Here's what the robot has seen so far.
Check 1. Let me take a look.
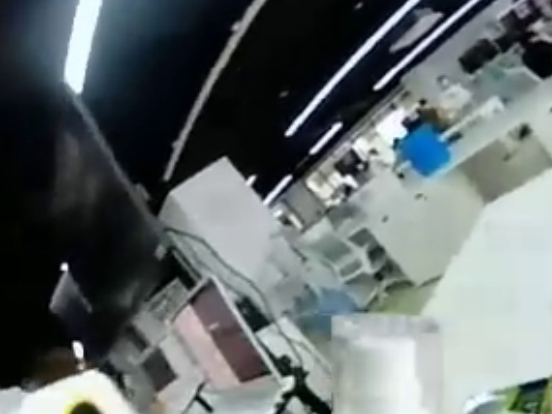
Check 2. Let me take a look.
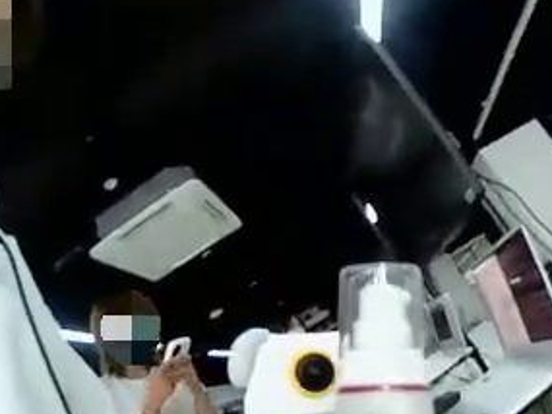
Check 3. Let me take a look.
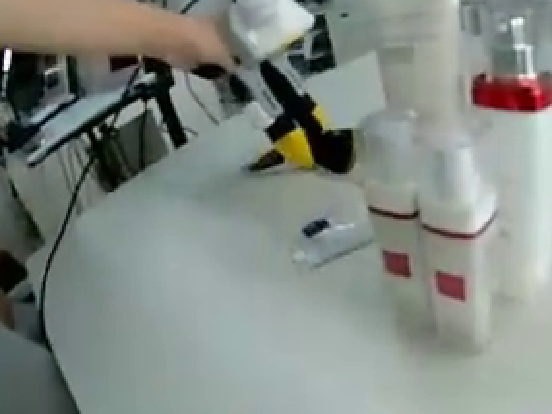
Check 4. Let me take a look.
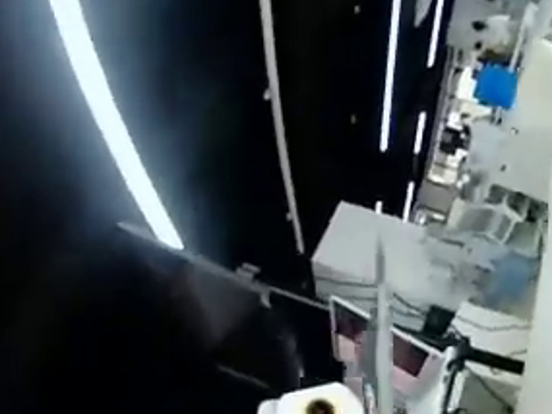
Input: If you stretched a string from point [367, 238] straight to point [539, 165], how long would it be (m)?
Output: 2.66 m
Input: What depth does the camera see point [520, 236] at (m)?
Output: 3.10 m
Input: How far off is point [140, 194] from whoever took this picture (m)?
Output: 2.16 m
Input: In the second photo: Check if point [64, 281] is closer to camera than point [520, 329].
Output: No
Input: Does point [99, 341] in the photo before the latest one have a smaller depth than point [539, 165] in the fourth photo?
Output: Yes
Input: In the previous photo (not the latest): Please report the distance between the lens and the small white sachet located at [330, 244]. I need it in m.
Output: 0.31 m
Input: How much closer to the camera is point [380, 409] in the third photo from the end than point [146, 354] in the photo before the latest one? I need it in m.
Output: 0.18 m
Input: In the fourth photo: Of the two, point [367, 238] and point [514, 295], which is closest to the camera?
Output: Point [514, 295]
